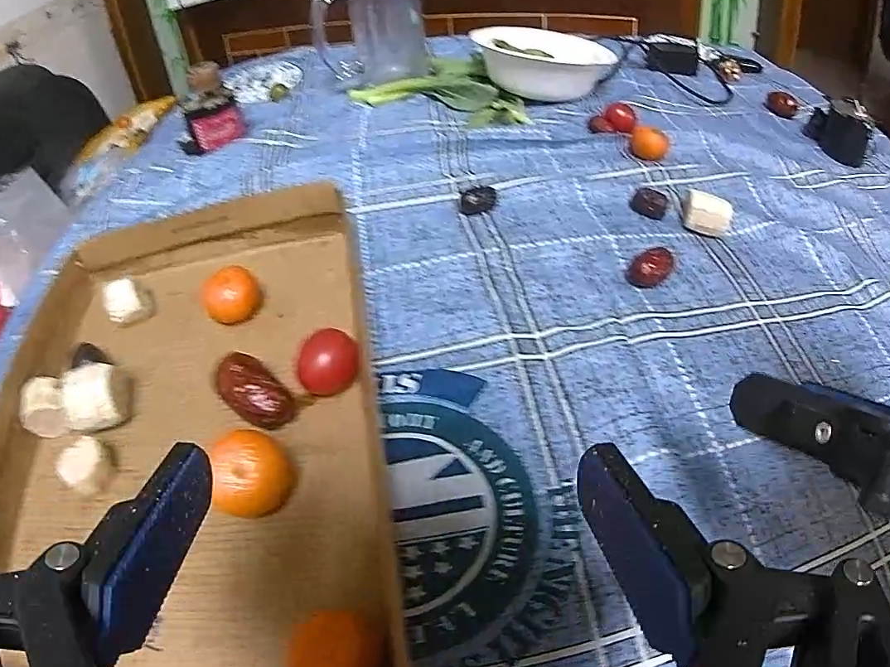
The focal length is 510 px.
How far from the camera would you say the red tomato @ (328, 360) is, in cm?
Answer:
22.9
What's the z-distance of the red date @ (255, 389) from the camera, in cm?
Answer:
22.1
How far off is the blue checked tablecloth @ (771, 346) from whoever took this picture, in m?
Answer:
0.228
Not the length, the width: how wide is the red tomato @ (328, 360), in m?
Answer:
0.030
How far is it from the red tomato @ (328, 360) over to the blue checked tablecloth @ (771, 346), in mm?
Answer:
240
